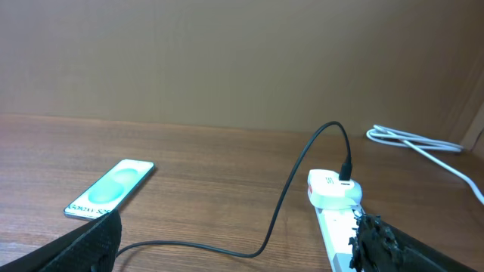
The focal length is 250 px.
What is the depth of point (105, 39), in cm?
55.8
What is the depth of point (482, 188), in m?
0.445
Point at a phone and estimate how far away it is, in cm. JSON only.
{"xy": [103, 196], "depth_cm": 36.4}
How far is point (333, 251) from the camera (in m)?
0.285
